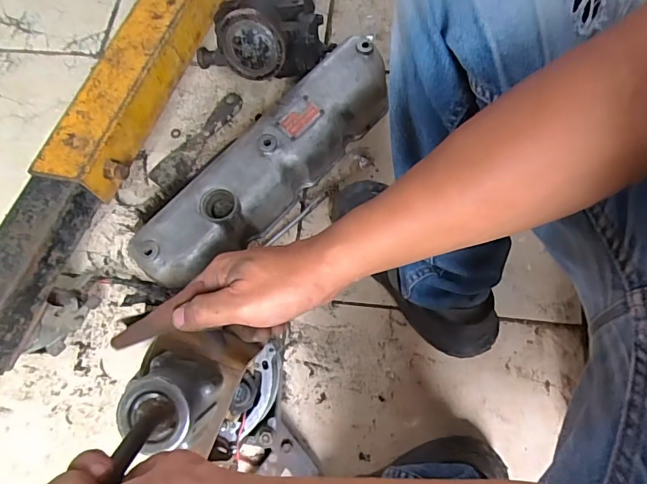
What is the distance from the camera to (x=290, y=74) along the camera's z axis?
0.704m

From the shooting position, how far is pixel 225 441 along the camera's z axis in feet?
1.448

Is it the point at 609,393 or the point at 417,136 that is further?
the point at 417,136

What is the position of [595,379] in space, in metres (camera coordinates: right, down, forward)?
(0.190, 0.096, 0.312)

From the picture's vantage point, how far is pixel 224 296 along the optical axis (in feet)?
1.015

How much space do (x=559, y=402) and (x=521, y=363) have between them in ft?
0.202

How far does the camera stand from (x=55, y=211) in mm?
516

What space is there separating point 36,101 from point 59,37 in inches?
5.10

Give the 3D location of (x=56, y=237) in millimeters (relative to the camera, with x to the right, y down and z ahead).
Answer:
(-310, -5, 518)

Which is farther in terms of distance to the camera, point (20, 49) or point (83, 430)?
point (20, 49)

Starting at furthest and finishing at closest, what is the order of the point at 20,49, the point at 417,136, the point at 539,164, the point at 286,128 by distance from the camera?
1. the point at 20,49
2. the point at 286,128
3. the point at 417,136
4. the point at 539,164

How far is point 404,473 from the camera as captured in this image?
450 mm

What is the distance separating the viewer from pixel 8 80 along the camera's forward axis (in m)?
0.753

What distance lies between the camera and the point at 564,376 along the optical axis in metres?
0.576

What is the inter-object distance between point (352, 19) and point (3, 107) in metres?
0.602

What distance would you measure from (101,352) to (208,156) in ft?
1.077

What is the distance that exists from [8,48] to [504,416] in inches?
38.53

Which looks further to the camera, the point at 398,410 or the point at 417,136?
the point at 398,410

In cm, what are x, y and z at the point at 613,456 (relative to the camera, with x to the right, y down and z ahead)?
(16.6, 12.2, 25.6)

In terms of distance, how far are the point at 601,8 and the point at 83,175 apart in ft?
1.722

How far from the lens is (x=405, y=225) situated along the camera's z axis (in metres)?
0.297

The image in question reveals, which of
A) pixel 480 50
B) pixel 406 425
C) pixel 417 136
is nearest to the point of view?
pixel 480 50

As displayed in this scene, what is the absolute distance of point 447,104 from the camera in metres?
0.363
